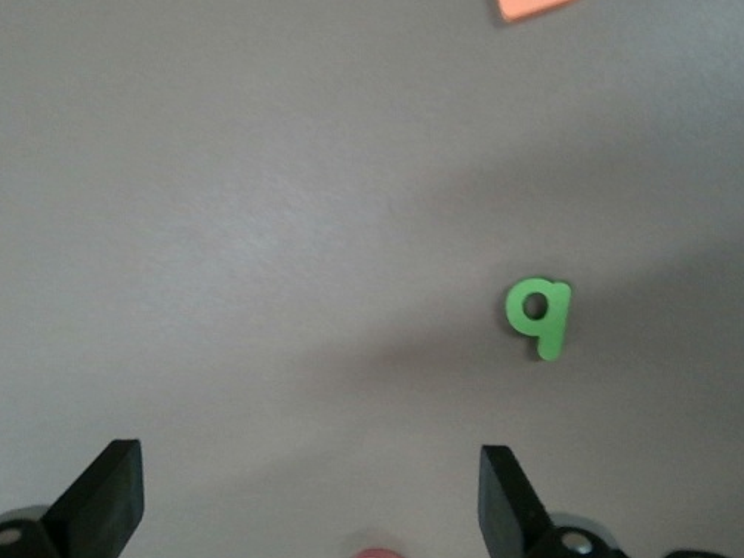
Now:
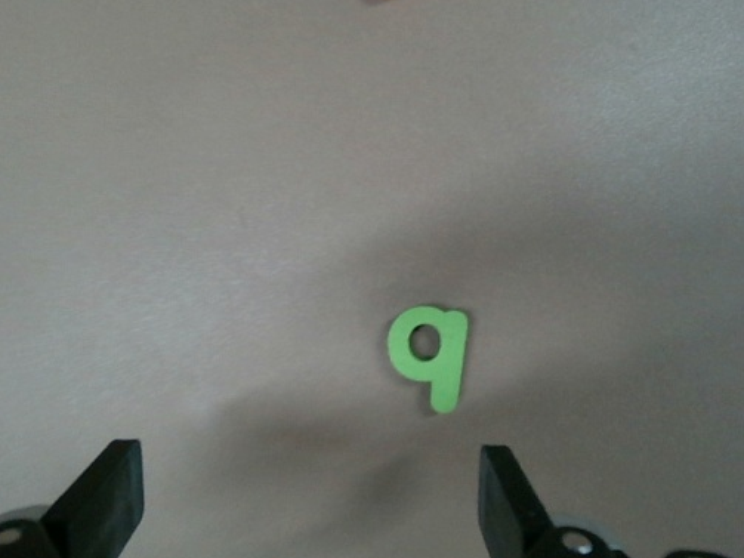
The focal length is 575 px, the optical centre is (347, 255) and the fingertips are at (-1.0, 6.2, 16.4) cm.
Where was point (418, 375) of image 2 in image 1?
[528, 331]
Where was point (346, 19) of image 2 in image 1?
[477, 42]
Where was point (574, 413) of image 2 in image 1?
[654, 364]
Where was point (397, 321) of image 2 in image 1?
[513, 289]
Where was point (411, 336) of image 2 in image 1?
[525, 301]
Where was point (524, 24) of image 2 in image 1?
[632, 44]
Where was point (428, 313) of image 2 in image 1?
[539, 283]
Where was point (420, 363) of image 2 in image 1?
[531, 321]
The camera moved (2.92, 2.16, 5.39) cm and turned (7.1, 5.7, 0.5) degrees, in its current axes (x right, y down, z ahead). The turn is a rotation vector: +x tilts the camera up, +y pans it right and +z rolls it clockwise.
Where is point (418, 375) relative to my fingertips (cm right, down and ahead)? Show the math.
Match in image 1: (528, 331)
Lens distortion: small
Corrected for the turn = (528, 331) rotated by (-7.1, -5.7, -0.5) degrees = (471, 401)
Shift in x = 471 - 418 = 53 px
Pixels from centre = 471 - 347 = 124 px
Depth = (focal length * move right - pixels from centre * move ahead) / shift = (575 * 2.92 - 124 * 5.39) / 53 = (1679 - 668.36) / 53 = 1010.64 / 53 = 19.1 cm
Right of the camera = (x - centre x) * depth / focal length = (418 - 347) * 19.1 / 575 = 2.4 cm
Down from the camera = (y - centre y) * depth / focal length = (375 - 255) * 19.1 / 575 = 4.0 cm
Offset = (right, down, depth) - fingertips = (2.4, 4.0, 19.1) - (-1.0, 6.2, 16.4) = (3.4, -2.2, 2.7) cm
Would closing now pinch that exact spot? no
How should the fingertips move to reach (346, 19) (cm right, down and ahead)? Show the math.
Match in image 1: (477, 42)
Lens distortion: small
Corrected for the turn = (477, 42) rotated by (-7.1, -5.7, -0.5) degrees = (413, 122)
Shift in y = 122 - 19 = 103 px
Pixels from centre = 122 - 255 = -133 px
Depth = (focal length * move down - pixels from centre * move ahead) / shift = (575 * 2.16 - (-133) * 5.39) / 103 = (1242 - (-716.87)) / 103 = 1958.87 / 103 = 19.0 cm
Right of the camera = (x - centre x) * depth / focal length = (346 - 347) * 19.0 / 575 = 0.0 cm
Down from the camera = (y - centre y) * depth / focal length = (19 - 255) * 19.0 / 575 = -7.8 cm
Offset = (right, down, depth) - fingertips = (0.0, -7.8, 19.0) - (-1.0, 6.2, 16.4) = (1.0, -14.0, 2.6) cm
Would closing now pinch that exact spot? no
